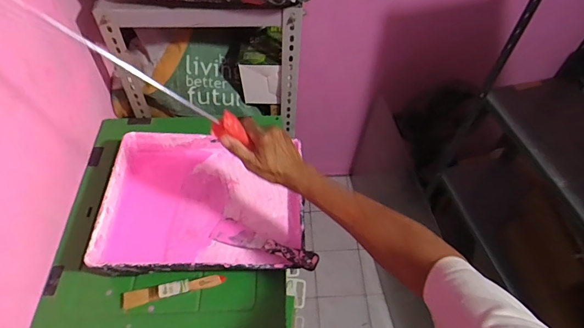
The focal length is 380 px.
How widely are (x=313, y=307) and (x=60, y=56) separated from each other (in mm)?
2154

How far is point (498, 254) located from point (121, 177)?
3.894 feet

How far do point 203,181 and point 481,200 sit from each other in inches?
45.83

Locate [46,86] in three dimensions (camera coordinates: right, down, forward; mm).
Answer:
(-441, -139, 691)

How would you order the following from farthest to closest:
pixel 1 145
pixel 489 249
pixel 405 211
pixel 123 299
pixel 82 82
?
pixel 405 211 → pixel 489 249 → pixel 82 82 → pixel 123 299 → pixel 1 145

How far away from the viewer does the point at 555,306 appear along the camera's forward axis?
113.1 centimetres

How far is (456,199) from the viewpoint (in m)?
1.519

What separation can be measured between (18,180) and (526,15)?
1.275m

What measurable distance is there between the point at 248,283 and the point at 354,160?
7.352ft

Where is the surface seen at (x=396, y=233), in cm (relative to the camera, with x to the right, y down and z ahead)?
(12.4, 8.3, 45.6)

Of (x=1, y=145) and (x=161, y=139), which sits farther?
(x=161, y=139)

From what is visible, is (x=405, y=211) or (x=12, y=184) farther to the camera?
(x=405, y=211)

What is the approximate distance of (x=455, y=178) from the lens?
1535 mm

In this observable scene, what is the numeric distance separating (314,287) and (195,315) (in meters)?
2.034

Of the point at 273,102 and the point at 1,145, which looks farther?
the point at 273,102

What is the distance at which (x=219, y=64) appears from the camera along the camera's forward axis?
92.7 centimetres

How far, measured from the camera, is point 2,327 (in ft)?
1.849

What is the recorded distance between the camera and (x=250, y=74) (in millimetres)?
886

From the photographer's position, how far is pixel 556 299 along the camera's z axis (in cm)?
111.9

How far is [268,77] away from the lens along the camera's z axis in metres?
0.888

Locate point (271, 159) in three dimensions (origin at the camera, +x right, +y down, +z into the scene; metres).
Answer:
(-0.029, -0.006, 0.547)

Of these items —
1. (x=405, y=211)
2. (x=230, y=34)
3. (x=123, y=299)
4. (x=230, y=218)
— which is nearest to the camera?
(x=123, y=299)

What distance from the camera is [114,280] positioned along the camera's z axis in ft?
2.180
